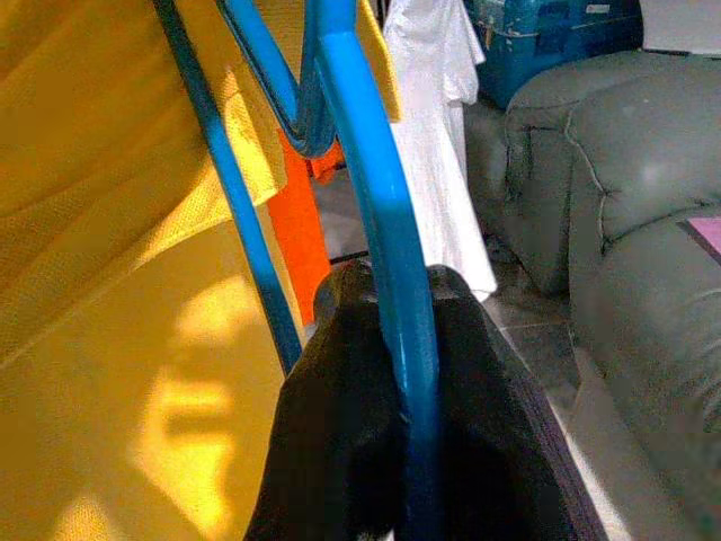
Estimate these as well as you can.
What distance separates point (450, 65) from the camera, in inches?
Approx. 31.7 inches
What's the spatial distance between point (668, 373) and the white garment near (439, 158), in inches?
Approx. 18.9 inches
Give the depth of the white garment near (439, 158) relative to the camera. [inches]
Approx. 32.2 inches
